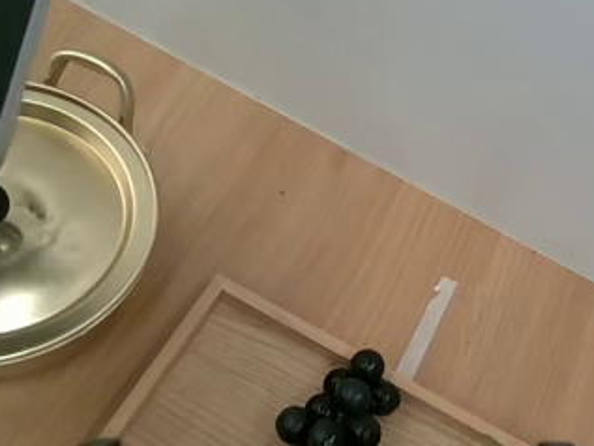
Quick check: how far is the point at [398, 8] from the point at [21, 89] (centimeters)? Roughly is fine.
24 centimeters.

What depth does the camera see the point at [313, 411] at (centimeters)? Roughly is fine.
40 centimeters.

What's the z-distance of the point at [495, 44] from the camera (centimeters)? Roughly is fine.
41 centimeters.

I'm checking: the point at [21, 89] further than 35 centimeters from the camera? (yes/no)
No.

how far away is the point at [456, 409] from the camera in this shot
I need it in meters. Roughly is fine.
0.42 meters.

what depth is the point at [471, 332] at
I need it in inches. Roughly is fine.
19 inches.

